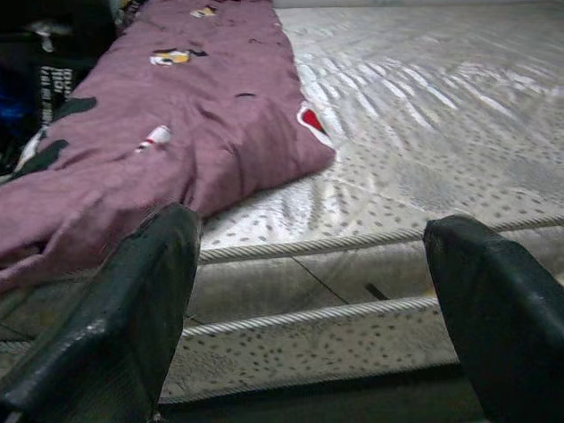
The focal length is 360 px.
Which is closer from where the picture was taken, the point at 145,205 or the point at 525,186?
the point at 145,205

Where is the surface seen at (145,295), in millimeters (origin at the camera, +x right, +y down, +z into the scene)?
(-24, 15, 65)

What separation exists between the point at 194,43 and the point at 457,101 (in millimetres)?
614

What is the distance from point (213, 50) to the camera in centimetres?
83.6

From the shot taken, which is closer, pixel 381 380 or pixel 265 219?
pixel 265 219

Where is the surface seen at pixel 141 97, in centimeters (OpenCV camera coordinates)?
(-23.1, -18.7, 59.9)

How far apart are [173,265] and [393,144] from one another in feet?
1.619

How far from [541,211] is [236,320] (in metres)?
0.346

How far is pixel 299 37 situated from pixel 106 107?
2.140ft

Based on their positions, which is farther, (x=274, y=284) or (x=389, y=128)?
(x=389, y=128)

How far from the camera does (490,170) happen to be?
46.3cm

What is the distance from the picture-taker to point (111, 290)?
6.0 centimetres

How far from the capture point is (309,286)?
0.356 meters

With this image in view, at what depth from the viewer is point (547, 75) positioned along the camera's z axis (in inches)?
30.11

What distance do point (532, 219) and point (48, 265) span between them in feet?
1.523

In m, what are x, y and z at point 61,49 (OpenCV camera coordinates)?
(-0.679, -0.498, 1.121)

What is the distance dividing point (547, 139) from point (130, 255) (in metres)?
0.632

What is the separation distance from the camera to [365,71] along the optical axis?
2.566ft

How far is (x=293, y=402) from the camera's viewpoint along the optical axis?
1.536ft

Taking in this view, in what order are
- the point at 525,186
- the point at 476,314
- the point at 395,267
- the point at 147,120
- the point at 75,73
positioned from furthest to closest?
the point at 75,73
the point at 147,120
the point at 525,186
the point at 395,267
the point at 476,314

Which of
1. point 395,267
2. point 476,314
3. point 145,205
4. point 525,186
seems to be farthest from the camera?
point 525,186

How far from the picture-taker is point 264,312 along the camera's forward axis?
361 millimetres

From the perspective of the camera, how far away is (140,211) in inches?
12.61
